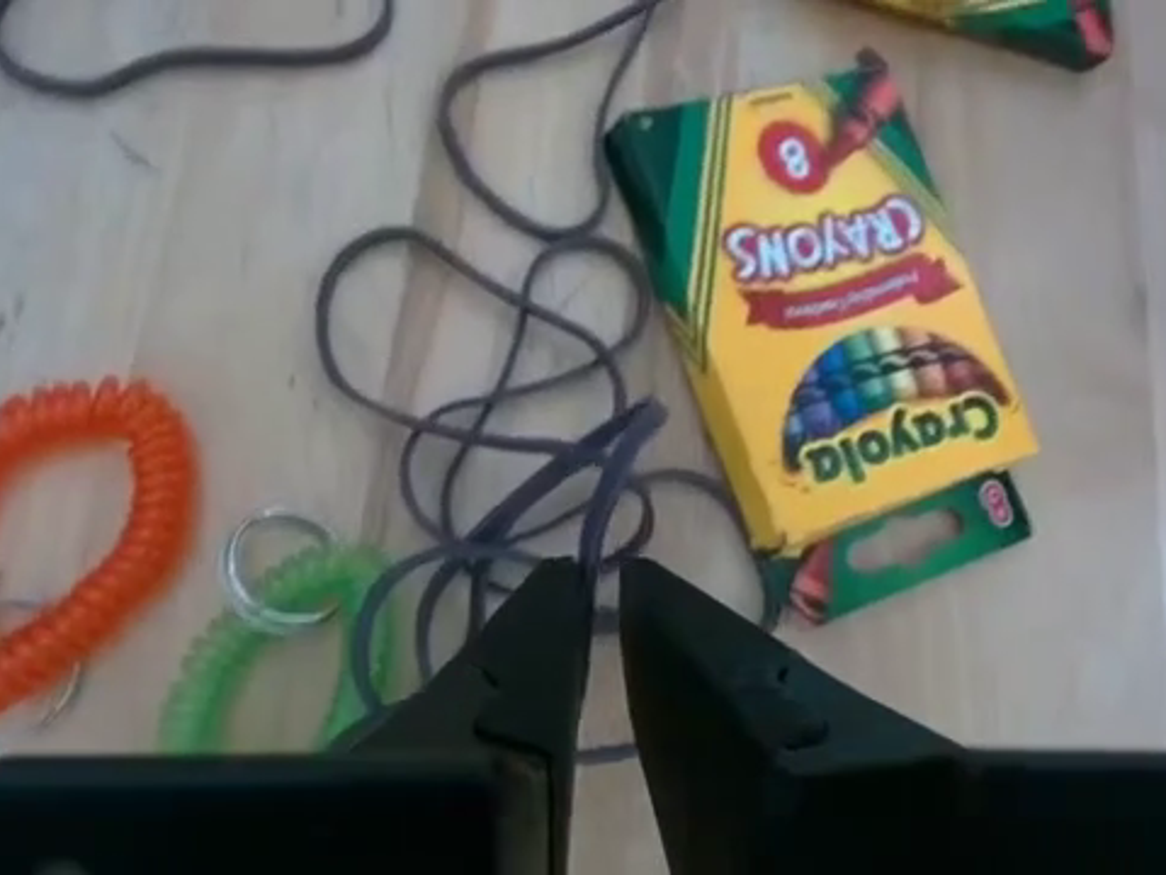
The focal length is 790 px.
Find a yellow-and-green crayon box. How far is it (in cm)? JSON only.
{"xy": [805, 263], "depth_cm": 16.7}
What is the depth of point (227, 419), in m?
0.15
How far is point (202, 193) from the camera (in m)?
0.15
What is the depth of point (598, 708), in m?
0.15
